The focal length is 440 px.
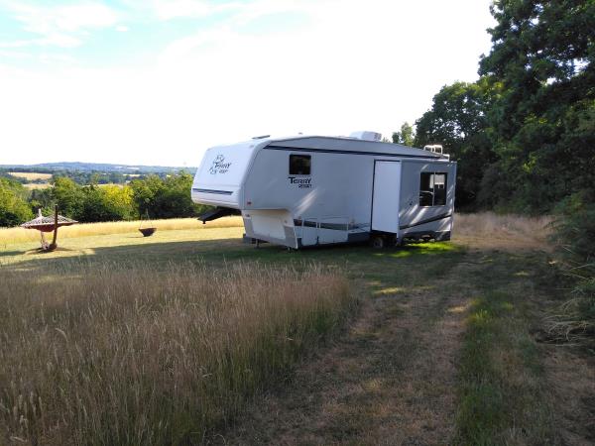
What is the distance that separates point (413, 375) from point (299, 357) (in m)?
1.13

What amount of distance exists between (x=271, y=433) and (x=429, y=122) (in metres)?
34.6

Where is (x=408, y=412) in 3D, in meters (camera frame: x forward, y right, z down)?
(3.53, 0.88, 1.51)

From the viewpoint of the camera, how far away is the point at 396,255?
473 inches

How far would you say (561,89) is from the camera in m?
11.0

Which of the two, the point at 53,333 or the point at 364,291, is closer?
the point at 53,333

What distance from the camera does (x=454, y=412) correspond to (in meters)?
3.48

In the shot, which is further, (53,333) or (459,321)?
(459,321)

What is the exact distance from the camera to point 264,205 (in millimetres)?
11398

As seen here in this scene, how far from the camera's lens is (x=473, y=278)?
892 centimetres

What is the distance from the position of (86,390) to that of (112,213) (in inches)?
2569

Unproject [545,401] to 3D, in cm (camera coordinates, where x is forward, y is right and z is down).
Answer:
(359, 201, 145)

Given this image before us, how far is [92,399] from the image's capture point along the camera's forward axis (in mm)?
3084

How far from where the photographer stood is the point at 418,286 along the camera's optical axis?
810 cm

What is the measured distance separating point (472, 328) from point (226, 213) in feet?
27.8

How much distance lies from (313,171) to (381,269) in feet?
12.1

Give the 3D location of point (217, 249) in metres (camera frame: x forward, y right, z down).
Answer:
(13.60, -2.45, 0.81)

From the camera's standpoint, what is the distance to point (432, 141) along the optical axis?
34875 millimetres

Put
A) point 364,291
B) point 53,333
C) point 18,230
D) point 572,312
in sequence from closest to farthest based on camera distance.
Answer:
point 53,333 < point 572,312 < point 364,291 < point 18,230

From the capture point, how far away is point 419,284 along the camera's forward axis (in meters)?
8.26

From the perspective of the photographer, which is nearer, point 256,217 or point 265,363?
point 265,363

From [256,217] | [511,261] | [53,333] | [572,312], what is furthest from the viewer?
[256,217]

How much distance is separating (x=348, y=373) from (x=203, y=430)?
1618mm
